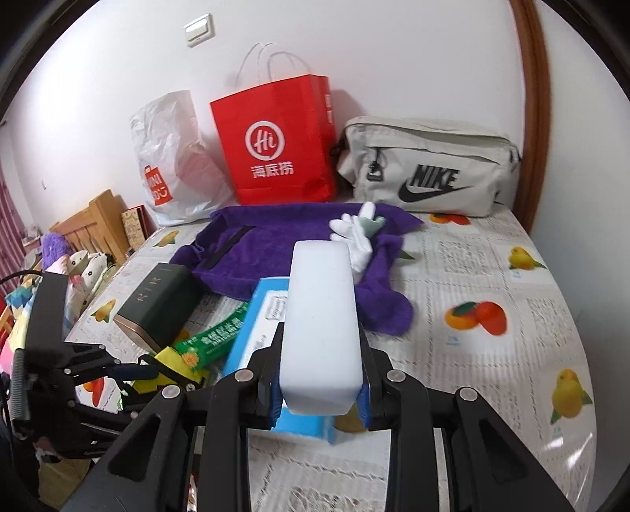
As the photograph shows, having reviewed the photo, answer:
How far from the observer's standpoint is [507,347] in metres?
0.201

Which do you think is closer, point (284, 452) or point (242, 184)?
point (284, 452)

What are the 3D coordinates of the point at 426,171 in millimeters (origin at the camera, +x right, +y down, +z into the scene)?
(189, -169, 377)

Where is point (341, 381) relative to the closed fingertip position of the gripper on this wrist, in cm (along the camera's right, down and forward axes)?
(0.6, 0.2, -5.2)

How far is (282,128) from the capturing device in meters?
0.405

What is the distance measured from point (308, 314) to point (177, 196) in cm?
52.7

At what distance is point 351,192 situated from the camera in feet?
1.781

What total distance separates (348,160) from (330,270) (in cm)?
41.2

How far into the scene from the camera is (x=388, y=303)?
0.249 m

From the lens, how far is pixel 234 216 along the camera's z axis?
47.9 cm

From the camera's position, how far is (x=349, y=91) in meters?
0.433

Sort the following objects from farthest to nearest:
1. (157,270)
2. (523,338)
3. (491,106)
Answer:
(491,106), (157,270), (523,338)

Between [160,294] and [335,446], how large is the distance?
0.872 feet

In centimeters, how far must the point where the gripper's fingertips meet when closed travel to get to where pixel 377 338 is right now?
14.1

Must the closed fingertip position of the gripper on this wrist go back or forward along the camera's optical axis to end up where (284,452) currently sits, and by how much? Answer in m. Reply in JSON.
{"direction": "forward", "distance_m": 0.037}

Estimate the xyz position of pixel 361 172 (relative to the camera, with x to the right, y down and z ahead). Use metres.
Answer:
(0.080, -0.186, 0.443)

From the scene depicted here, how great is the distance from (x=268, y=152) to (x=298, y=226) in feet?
0.555

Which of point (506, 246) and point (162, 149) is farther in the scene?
point (162, 149)

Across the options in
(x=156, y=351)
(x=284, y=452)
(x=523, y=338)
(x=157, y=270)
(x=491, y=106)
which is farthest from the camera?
(x=491, y=106)

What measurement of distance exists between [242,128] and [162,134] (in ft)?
0.610

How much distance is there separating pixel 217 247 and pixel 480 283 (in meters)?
0.441

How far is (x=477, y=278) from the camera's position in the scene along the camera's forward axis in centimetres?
28.8

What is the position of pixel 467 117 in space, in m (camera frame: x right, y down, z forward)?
(0.337, -0.344, 0.399)

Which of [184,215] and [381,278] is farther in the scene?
[184,215]

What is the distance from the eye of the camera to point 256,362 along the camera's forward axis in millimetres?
84

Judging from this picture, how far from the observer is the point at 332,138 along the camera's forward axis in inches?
18.40

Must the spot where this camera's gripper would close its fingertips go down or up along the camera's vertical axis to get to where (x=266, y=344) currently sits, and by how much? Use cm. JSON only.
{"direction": "down", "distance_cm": 2.8}
